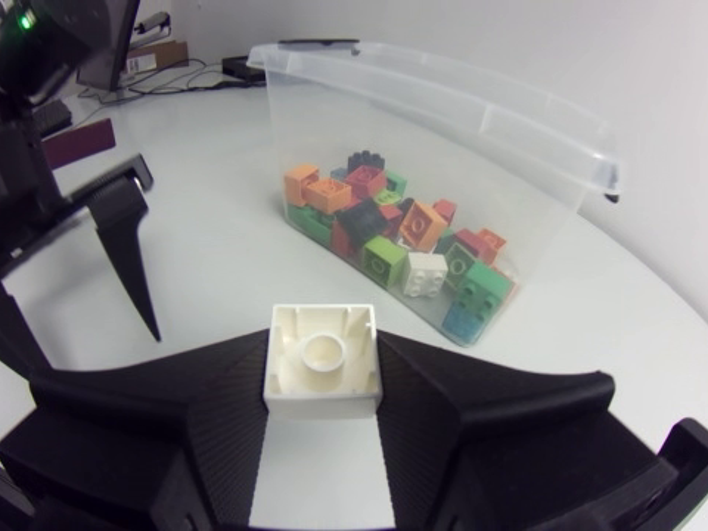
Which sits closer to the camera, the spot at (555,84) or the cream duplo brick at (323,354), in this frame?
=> The cream duplo brick at (323,354).
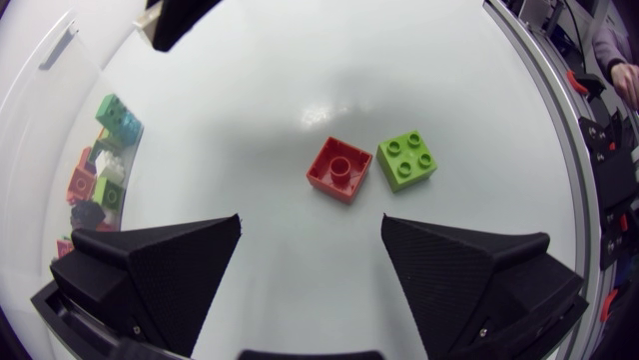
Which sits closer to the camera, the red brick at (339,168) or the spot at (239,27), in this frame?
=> The red brick at (339,168).
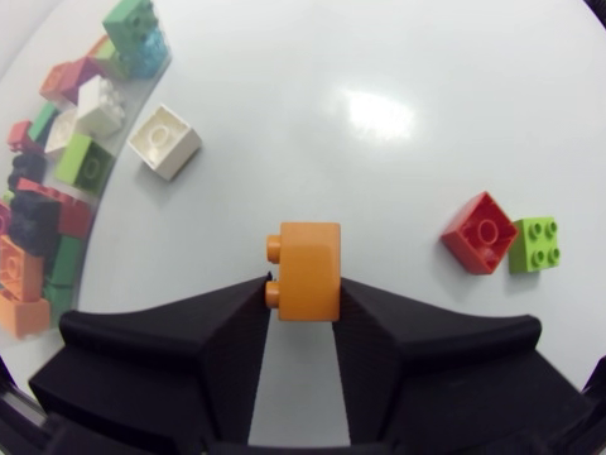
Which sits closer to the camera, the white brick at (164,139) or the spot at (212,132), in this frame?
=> The white brick at (164,139).
